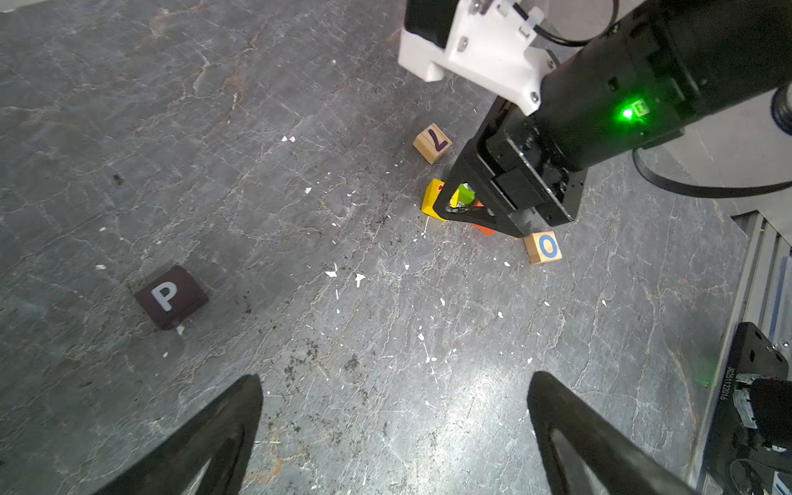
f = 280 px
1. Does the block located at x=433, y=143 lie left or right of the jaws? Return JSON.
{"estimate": "right"}
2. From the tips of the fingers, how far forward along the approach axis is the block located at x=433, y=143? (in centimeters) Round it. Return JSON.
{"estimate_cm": 24}
